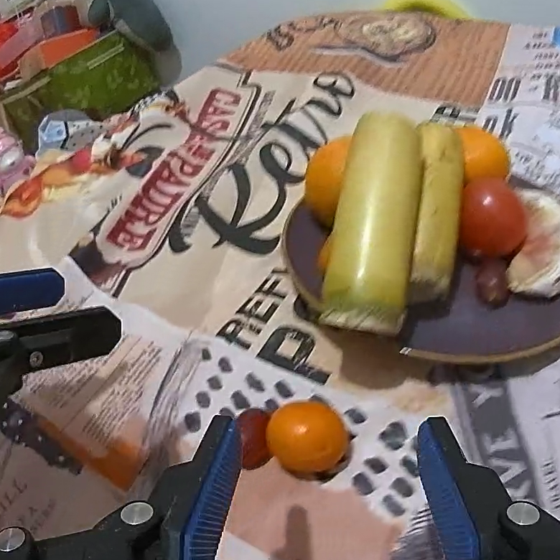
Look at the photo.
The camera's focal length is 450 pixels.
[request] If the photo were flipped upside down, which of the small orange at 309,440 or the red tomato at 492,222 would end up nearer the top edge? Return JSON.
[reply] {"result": "the small orange"}
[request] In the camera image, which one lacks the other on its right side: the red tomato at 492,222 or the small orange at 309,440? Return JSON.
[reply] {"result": "the red tomato"}
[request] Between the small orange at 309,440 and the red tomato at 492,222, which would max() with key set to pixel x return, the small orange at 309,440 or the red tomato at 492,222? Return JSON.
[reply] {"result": "the red tomato"}
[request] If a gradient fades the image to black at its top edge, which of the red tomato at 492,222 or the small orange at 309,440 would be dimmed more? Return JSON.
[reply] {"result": "the red tomato"}
